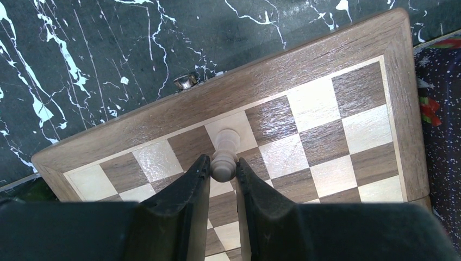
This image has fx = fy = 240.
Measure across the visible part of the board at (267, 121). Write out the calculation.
Actual span ≈ 27.3 cm
Edges: (49, 147), (418, 104)
Apparent span = √((418 - 49)² + (147 - 104)²) = 371 px
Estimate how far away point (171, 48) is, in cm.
17.4
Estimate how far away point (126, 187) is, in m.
0.192
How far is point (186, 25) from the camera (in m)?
0.169
